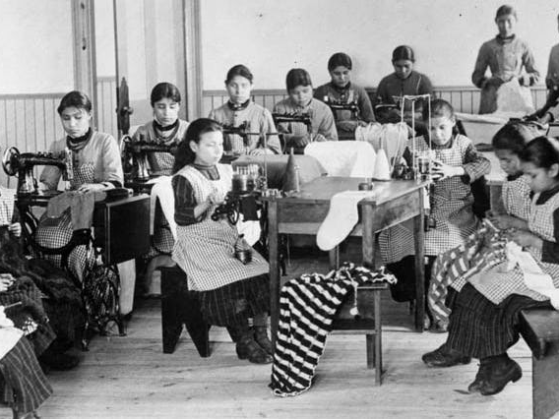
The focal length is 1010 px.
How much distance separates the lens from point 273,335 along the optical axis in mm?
4481

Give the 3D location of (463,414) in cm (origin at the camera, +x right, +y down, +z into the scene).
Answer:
(72, 81, 398)

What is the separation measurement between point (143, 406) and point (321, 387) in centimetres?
77

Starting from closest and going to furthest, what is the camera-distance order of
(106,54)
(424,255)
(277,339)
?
(277,339) → (424,255) → (106,54)

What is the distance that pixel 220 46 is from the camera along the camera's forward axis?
9.38 metres

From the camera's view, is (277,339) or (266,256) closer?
(277,339)

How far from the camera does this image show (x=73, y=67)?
8.11 m

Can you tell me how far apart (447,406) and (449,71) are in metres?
5.47

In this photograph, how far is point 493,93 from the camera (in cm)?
802

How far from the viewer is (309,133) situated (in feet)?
22.3

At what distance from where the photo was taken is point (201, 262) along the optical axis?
4.72 m

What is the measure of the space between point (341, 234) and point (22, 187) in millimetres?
1792

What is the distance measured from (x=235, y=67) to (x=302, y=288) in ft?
9.70

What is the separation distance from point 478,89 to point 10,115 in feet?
13.4

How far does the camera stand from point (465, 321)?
4.24 metres

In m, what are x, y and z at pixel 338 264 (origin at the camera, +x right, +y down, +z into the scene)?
(0.30, 0.28, 5.19)

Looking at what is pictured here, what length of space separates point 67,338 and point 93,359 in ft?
0.76

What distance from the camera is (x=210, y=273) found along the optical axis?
4700 millimetres

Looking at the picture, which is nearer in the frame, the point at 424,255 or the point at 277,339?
the point at 277,339

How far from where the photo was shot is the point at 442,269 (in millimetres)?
4588

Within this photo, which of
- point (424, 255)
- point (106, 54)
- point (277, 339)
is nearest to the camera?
point (277, 339)

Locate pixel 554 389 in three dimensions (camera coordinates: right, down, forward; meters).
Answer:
(1.02, 0.67, 3.72)

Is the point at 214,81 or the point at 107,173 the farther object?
the point at 214,81
